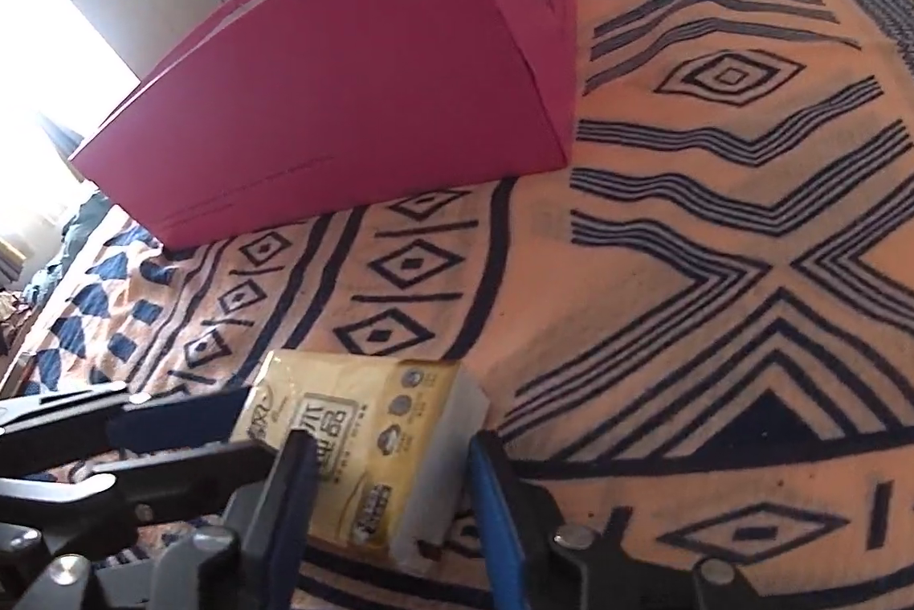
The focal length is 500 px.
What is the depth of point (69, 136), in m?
2.11
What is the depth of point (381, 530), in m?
0.11
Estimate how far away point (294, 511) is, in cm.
9.1
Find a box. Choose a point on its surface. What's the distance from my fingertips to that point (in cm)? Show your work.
Where the fingertips would meet: pixel (392, 458), depth ≈ 12.9 cm
Box: pixel (392, 425), depth ≈ 12.0 cm
Ahead = object depth - fingertip depth = 12.0 - 12.9 = -0.9 cm
Right of the fingertips ≈ 0.0 cm
Down from the fingertips ≈ -1.1 cm
Total distance = √(ahead² + right² + down²) = √((-0.9)² + 0.0² + (-1.1)²) = 1.4 cm
